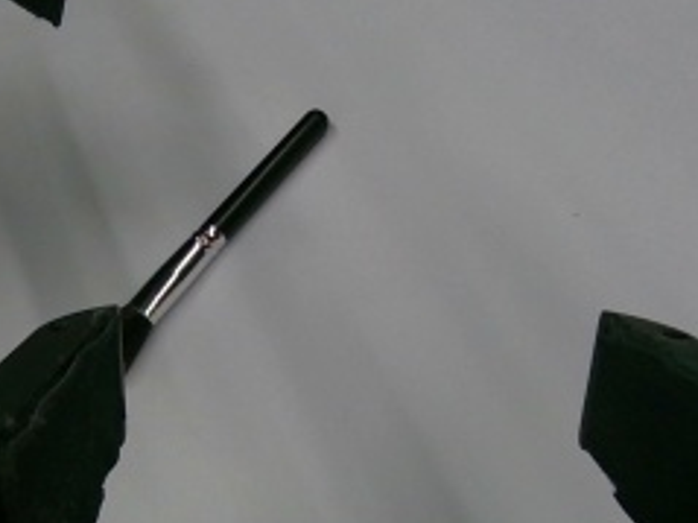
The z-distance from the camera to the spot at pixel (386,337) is 0.238 meters.
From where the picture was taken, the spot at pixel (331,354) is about 0.235 meters away.
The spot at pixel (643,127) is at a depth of 0.281 meters.
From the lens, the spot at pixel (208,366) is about 0.234 meters away.
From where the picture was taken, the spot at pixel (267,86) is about 0.302 meters away.
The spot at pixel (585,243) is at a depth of 0.255 meters.
